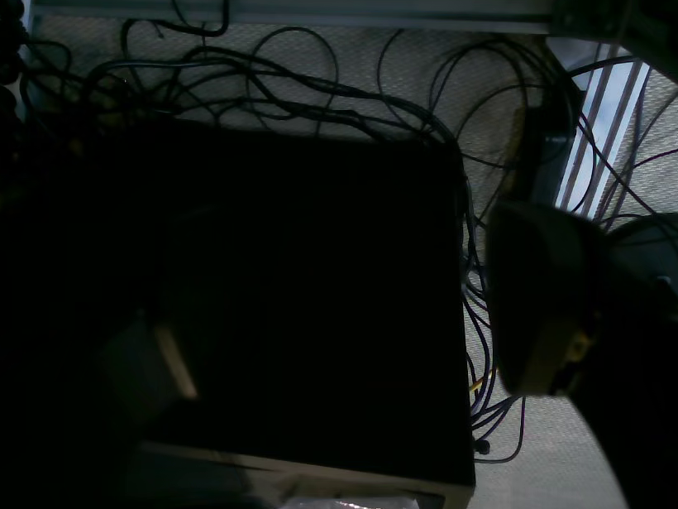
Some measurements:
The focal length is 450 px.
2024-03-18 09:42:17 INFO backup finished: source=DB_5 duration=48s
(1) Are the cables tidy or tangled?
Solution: Tangled and loose.
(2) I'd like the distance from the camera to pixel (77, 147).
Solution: 67.4 centimeters
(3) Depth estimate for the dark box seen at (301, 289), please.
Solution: 38.2 centimeters
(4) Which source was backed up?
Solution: The source backed up was DB_5.
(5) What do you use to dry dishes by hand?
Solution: A dish towel.
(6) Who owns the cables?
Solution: Can't tell from the photo.
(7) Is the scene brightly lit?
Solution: No, it's quite dark.
